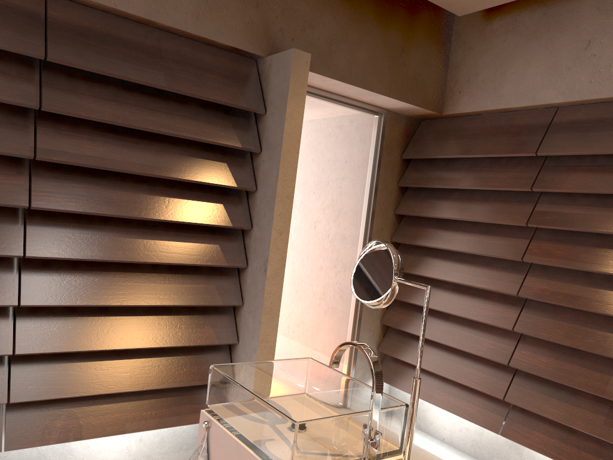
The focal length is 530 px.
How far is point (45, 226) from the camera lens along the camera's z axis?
6.94ft

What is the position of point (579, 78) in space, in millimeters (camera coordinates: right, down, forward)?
(1411, -784, 2742)

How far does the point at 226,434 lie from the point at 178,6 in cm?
187

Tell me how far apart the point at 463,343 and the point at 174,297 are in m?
1.71

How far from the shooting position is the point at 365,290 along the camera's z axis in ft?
4.68

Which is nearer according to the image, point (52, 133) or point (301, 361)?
point (301, 361)

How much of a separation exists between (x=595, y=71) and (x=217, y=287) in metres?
2.18

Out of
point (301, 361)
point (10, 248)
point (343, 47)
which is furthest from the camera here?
point (343, 47)

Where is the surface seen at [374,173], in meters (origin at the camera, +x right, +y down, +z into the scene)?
(0.45, -0.37, 3.51)

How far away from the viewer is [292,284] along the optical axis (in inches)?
127

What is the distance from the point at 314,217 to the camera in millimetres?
3269

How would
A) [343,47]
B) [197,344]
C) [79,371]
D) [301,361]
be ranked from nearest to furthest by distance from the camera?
1. [301,361]
2. [79,371]
3. [197,344]
4. [343,47]

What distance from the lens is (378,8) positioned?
10.0 ft

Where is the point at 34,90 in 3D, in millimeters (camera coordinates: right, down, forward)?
(-1036, -532, 2022)

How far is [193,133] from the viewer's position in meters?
2.39

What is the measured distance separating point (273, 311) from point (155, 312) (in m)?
0.54

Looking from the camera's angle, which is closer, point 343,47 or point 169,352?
point 169,352

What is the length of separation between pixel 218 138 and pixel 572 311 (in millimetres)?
1953

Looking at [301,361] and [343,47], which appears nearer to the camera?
[301,361]

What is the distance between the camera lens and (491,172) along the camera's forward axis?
309 centimetres

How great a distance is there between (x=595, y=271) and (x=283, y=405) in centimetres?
180

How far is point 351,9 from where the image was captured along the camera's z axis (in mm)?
2934

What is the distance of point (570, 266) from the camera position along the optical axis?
8.60ft
